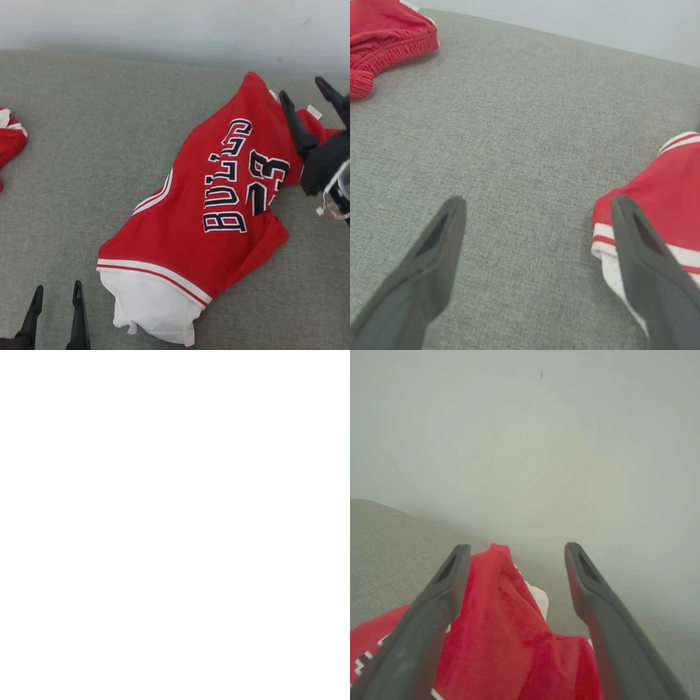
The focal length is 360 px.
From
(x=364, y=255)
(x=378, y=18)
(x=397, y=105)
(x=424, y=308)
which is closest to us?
(x=424, y=308)

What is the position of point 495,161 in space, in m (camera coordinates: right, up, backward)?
(-0.018, 0.008, -0.230)

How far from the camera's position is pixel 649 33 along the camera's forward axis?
1.923 feet

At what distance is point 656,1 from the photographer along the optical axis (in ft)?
1.84

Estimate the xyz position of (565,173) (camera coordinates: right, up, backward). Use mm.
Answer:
(26, 1, -228)

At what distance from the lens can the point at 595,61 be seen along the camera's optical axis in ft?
1.22

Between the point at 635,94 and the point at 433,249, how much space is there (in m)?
0.27

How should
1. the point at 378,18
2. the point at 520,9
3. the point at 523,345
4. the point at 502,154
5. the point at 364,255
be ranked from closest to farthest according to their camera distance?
the point at 523,345 < the point at 364,255 < the point at 502,154 < the point at 378,18 < the point at 520,9

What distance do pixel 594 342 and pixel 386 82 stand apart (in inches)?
9.68

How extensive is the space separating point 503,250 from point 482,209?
2.9cm

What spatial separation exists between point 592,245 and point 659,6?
514 mm

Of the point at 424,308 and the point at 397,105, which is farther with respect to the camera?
the point at 397,105

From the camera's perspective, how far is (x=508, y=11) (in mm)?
623

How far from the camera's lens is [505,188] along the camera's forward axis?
0.703 ft

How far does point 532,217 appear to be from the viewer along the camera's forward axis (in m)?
0.20

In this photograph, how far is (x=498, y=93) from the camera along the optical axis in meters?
0.29

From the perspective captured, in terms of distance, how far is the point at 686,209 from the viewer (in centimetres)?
19.3

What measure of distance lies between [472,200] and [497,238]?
0.03 m

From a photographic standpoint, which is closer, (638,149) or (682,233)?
(682,233)

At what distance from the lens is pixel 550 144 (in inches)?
9.74

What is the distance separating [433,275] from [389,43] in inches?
10.31

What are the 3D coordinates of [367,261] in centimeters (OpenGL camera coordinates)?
(-7.7, -4.3, -17.5)

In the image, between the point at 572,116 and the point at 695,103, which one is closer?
the point at 572,116
